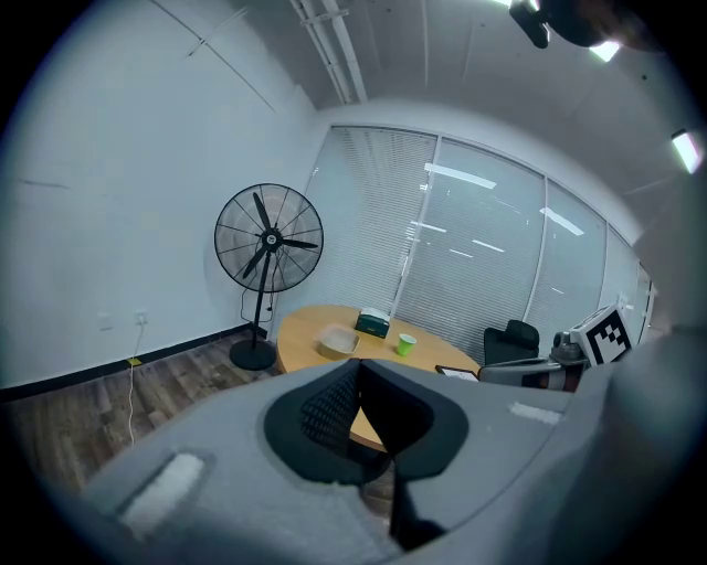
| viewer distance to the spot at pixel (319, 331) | 65.8 centimeters |
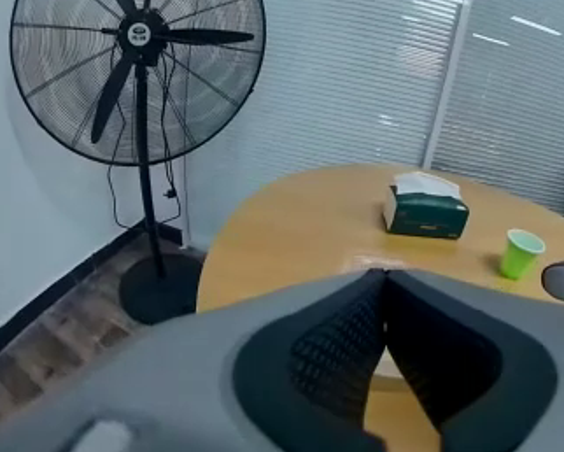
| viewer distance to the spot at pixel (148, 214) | 107.4 centimeters |
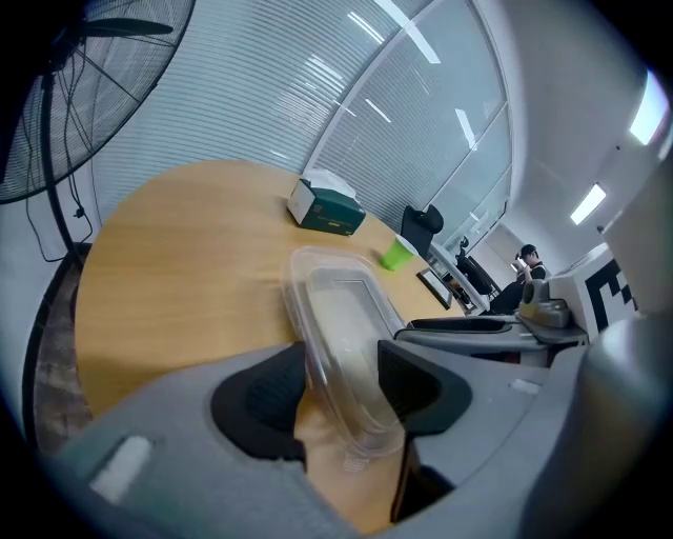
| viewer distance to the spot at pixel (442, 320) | 13.9 centimeters |
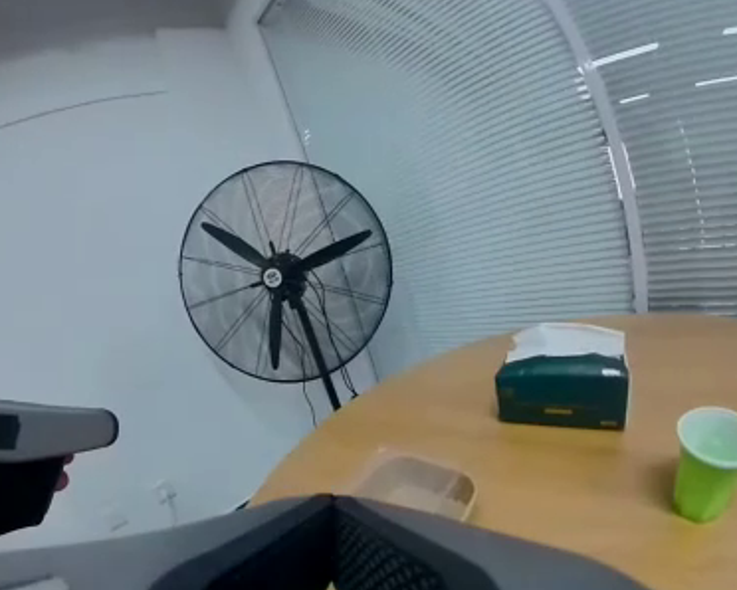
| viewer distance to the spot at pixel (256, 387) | 128.1 centimeters |
